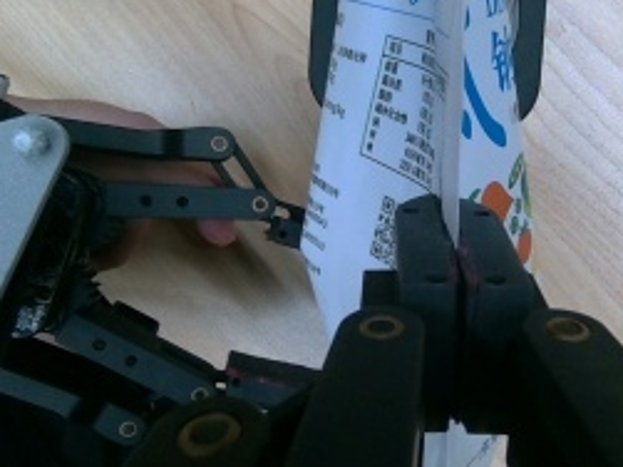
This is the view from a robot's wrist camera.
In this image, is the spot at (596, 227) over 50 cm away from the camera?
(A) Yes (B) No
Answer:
B
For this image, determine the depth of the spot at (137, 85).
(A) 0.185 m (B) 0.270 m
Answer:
B
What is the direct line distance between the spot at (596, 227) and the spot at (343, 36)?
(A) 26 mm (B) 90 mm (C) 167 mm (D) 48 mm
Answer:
C
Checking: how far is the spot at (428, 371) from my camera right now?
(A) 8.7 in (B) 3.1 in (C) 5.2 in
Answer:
B
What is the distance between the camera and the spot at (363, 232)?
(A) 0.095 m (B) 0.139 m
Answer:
B
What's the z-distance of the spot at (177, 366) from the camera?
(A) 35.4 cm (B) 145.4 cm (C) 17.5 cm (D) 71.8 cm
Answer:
C
